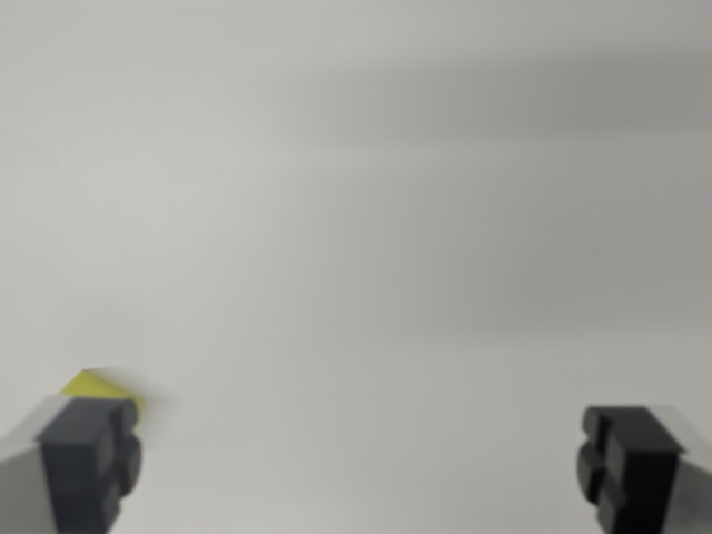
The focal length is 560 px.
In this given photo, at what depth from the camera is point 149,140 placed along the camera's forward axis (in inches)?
15.69

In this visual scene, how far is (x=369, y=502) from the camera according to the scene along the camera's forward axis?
47.8 centimetres

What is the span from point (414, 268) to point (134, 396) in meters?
0.243

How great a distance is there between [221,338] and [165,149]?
14.7cm

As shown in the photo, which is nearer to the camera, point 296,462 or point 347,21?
point 347,21

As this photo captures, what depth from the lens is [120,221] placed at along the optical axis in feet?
1.355

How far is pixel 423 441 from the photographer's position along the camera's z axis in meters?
0.465

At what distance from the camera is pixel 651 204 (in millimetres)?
419

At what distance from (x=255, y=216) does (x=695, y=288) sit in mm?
340

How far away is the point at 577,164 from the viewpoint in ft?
1.345

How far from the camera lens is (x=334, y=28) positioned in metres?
0.381

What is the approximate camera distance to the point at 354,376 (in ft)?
1.474

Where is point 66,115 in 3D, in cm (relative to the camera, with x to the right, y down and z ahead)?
(-20.6, -10.6, 39.3)

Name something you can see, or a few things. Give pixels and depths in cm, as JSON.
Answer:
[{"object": "pale grey worktop", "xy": [367, 223], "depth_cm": 41.8}]

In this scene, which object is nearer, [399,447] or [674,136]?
[674,136]

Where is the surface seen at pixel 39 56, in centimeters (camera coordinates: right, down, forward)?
(-21.9, -14.4, 38.2)

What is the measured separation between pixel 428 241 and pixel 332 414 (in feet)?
0.528

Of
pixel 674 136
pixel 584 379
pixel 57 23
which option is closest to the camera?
pixel 57 23
